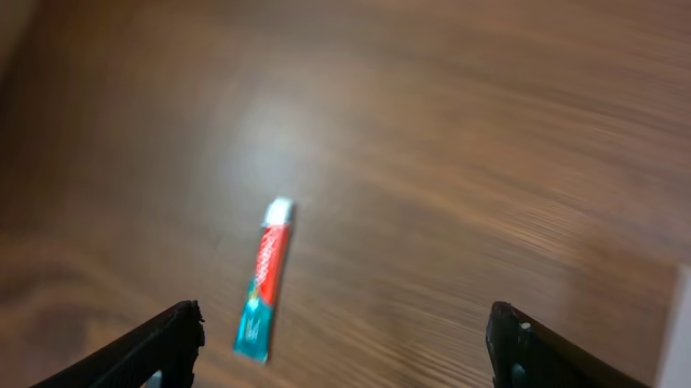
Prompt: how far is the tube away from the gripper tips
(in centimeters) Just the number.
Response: 24

